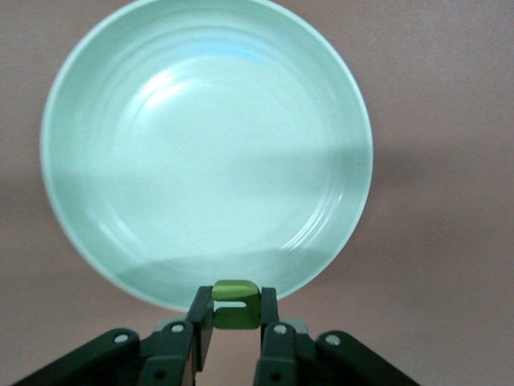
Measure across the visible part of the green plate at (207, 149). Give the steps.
Real size: about 19.9 cm
Edges: (41, 154), (371, 154)
Apparent size = 371 - 41 = 330 px
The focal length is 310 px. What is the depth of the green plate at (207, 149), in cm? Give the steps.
Distance from the camera = focal length * real size / apparent size = 310 * 19.9 / 330 = 18.7 cm
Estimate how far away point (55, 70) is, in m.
0.192
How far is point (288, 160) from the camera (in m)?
0.211
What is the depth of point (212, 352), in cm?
24.9
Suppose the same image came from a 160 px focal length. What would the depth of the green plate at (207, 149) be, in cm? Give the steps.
Distance from the camera = focal length * real size / apparent size = 160 * 19.9 / 330 = 9.6 cm
